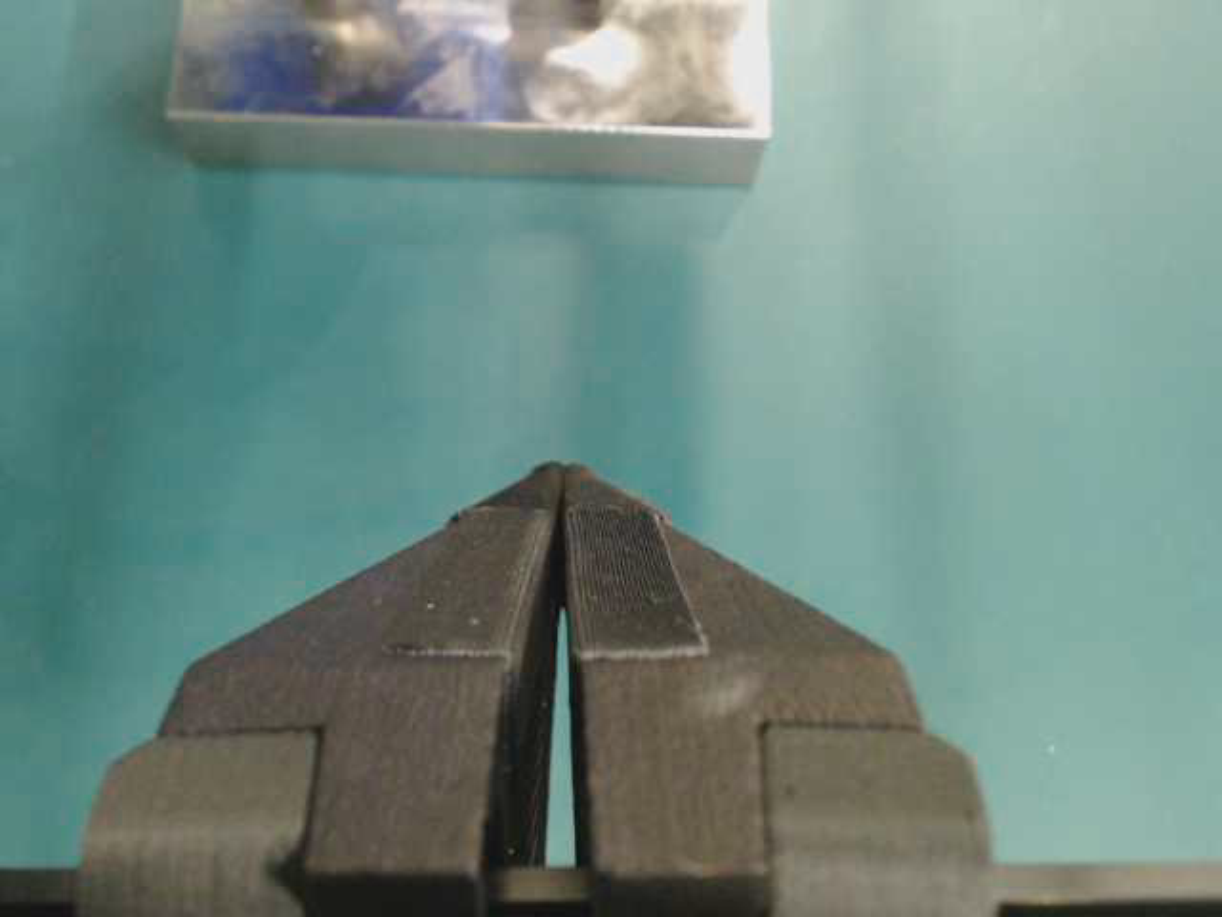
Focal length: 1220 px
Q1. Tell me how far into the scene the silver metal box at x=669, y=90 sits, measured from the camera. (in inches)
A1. Roughly 11.7 inches.

